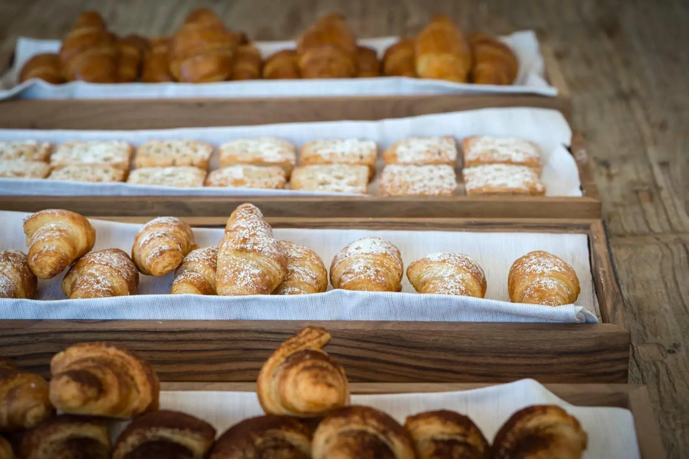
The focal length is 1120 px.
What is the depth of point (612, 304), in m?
1.051
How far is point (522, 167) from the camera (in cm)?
134.3
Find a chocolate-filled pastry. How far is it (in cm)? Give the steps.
Position in the image: (302, 377)
Edges: (263, 408), (329, 356)
Size in the image = √((329 − 263)² + (408 − 356)²) = 84 px
Real size ≈ 6.2 cm
Depth = focal length × real size ÷ size in the image = 1120 × 6.2 ÷ 84 = 82.7 cm
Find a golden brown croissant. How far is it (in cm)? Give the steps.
Position in the image: (102, 381)
Edges: (50, 373), (159, 389)
Size in the image = √((159 − 50)² + (389 − 373)²) = 110 px
Real size ≈ 8.2 cm
Depth = focal length × real size ÷ size in the image = 1120 × 8.2 ÷ 110 = 83.5 cm
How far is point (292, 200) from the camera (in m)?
1.264
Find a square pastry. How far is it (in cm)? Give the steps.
Position in the image: (502, 180)
Edges: (464, 178), (543, 184)
Size in the image = √((543 − 464)² + (184 − 178)²) = 79 px
Real size ≈ 9.3 cm
Depth = focal length × real size ÷ size in the image = 1120 × 9.3 ÷ 79 = 131.8 cm
